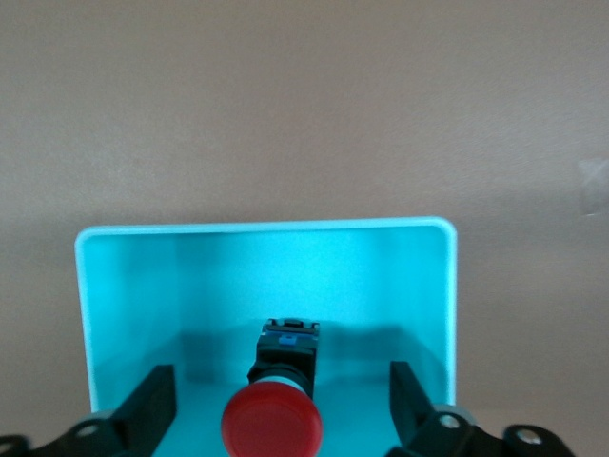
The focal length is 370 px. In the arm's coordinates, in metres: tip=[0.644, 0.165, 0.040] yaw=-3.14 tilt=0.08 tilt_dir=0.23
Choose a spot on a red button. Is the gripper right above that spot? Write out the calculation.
Red button: pixel (271, 423)
Spot straight below the gripper: (284, 372)
Offset right in the picture ≈ 0.000 m
Offset up in the picture ≈ -0.004 m
Picture right, in the arm's axes = (cos(yaw), sin(yaw)) = (cos(-3.14), sin(-3.14)) = (-1.000, -0.002)
Picture up, in the arm's axes = (-sin(yaw), cos(yaw)) = (0.002, -1.000)
Move = offset right · picture right + offset up · picture up = 0.000 · (-1.000, -0.002) + (-0.004) · (0.002, -1.000) = (0.000, 0.004) m
Goal = tip + move = (0.644, 0.165) + (0.000, 0.004) = (0.644, 0.169) m
Length of the move = √(0.000² + 0.004²) = 0.004 m
Lined up (within 0.02 m)? 0.004 < 0.02, so yes
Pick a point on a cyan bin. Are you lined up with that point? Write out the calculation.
Cyan bin: pixel (265, 231)
Spot straight below the gripper: (284, 372)
Offset right in the picture ≈ -0.016 m
Offset up in the picture ≈ 0.058 m
Picture right, in the arm's axes = (cos(yaw), sin(yaw)) = (cos(-3.14), sin(-3.14)) = (-1.000, -0.002)
Picture up, in the arm's axes = (-sin(yaw), cos(yaw)) = (0.002, -1.000)
Move = offset right · picture right + offset up · picture up = -0.016 · (-1.000, -0.002) + 0.058 · (0.002, -1.000) = (0.016, -0.058) m
Goal = tip + move = (0.644, 0.165) + (0.016, -0.058) = (0.660, 0.107) m
Length of the move = √(0.016² + (-0.058)²) = 0.060 m
Lined up (within 0.02 m)? 0.060 ≥ 0.02, so no
